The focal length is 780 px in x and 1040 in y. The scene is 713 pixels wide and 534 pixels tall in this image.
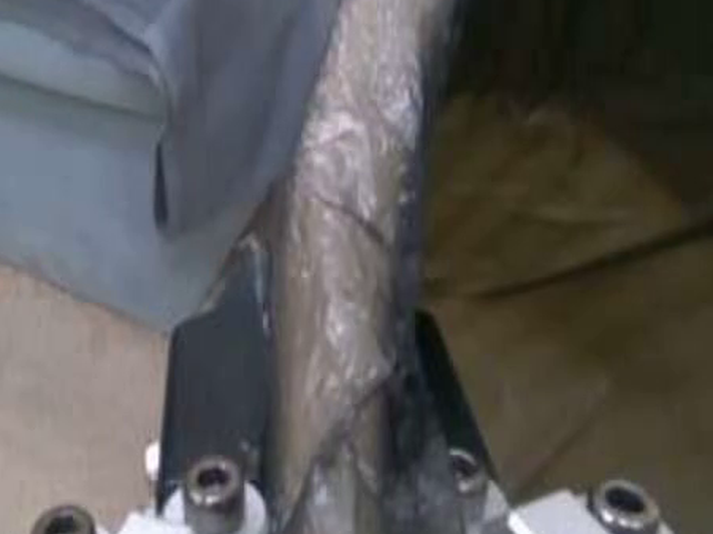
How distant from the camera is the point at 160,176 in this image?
1.609ft

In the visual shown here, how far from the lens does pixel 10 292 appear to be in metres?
0.641

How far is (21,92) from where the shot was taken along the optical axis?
1.776 feet

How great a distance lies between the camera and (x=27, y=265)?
659mm

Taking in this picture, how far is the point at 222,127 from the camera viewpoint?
49.5 cm

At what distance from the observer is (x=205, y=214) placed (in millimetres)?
531

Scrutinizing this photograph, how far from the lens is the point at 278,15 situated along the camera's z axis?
502mm

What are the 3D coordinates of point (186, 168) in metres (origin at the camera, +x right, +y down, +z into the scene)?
(-0.111, -0.047, 0.491)

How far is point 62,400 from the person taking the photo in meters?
0.579

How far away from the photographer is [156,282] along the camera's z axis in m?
0.610
